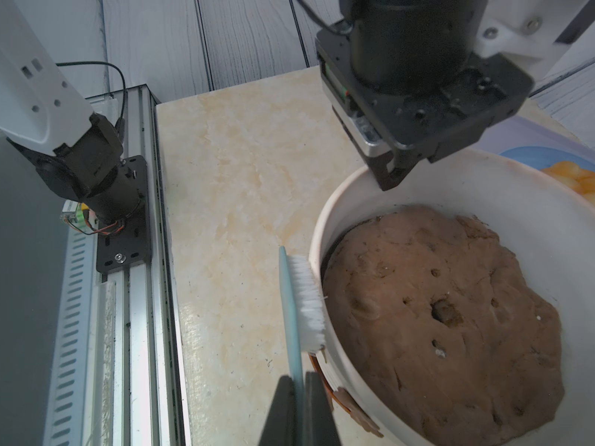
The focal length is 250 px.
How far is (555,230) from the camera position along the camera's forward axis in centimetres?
18.8

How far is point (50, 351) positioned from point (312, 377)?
38.1 cm

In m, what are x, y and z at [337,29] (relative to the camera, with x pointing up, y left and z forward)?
(0.105, -0.023, 0.151)

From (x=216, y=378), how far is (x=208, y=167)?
0.304 meters

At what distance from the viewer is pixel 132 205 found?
373 millimetres

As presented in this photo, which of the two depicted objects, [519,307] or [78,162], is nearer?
[519,307]

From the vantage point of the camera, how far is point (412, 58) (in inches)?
4.24

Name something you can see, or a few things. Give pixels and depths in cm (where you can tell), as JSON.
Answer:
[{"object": "metal rail", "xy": [134, 308], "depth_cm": 31.6}, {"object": "teal brush", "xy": [299, 305], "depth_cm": 10.9}, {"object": "flake", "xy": [358, 416]}]

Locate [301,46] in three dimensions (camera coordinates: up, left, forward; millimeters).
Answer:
(387, -9, 608)

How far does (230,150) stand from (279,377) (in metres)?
0.345

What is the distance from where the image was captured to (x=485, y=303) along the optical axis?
186 millimetres

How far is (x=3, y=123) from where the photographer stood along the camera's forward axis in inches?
9.02

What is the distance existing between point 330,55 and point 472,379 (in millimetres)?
207

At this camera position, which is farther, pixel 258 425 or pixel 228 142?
pixel 228 142

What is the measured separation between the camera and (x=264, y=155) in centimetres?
44.0

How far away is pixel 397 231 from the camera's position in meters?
0.220

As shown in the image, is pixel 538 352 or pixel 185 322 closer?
pixel 538 352

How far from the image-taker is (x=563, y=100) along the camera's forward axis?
1.468ft
